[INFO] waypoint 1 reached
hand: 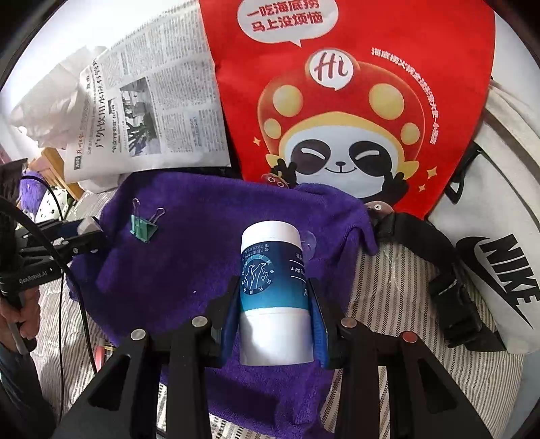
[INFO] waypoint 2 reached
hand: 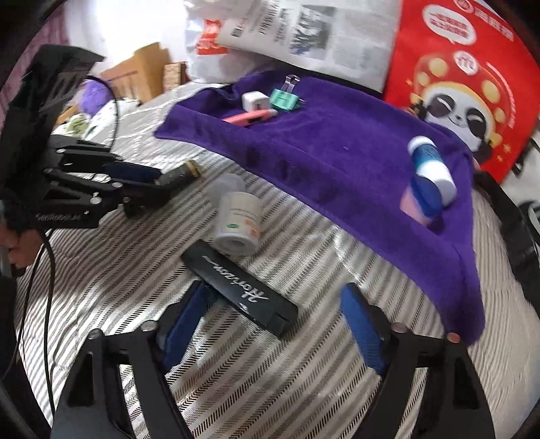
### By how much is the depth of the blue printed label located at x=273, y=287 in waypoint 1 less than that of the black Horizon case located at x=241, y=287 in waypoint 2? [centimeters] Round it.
2

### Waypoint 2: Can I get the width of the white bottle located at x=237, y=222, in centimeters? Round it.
3

